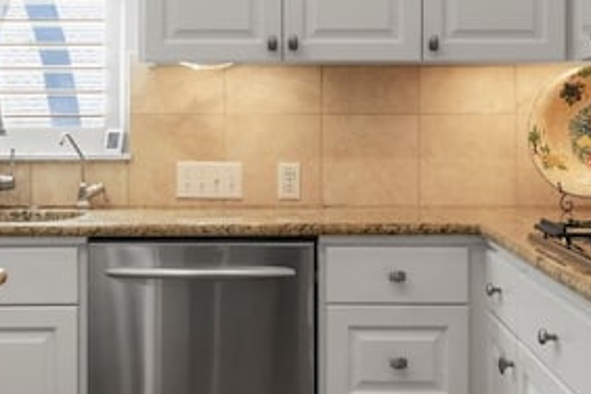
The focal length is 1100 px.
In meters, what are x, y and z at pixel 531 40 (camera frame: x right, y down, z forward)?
(0.68, -0.45, 3.13)

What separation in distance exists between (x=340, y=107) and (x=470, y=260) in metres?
0.76

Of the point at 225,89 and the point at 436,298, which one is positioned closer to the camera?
the point at 436,298

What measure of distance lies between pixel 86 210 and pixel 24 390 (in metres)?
0.66

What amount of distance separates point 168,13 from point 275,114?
1.78 ft

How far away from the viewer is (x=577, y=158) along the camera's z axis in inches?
124

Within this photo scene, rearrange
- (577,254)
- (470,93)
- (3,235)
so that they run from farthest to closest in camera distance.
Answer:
1. (470,93)
2. (3,235)
3. (577,254)

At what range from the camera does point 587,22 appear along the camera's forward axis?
3026 millimetres

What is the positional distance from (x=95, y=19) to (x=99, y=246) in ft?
3.00

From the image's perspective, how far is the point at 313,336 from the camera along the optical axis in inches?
116

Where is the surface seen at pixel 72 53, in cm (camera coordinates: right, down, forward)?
(-72, -46, 353)

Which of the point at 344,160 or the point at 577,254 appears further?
the point at 344,160

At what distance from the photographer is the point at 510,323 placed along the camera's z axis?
2.57 metres

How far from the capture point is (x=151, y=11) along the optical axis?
10.2 ft

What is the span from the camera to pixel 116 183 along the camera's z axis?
349 cm

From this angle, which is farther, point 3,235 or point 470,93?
point 470,93

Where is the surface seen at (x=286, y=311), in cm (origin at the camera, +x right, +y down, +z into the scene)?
(-2, 30, 294)

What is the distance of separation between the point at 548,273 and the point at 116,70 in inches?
74.3

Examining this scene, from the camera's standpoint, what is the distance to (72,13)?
11.5 feet

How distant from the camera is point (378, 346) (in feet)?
9.76

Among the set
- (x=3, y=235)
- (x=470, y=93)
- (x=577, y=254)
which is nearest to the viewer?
(x=577, y=254)

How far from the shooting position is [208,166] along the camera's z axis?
11.4 feet

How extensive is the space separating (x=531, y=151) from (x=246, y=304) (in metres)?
0.98
